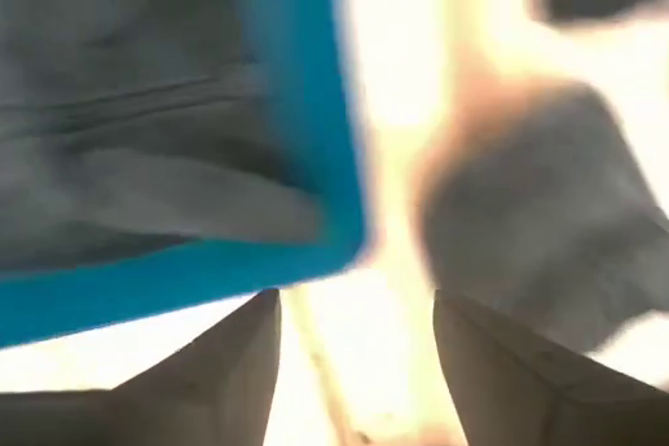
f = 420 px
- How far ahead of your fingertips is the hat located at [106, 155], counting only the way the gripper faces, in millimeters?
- 121 millimeters along the approach axis.
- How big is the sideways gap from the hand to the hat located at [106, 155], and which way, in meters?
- It's 0.123 meters to the left.
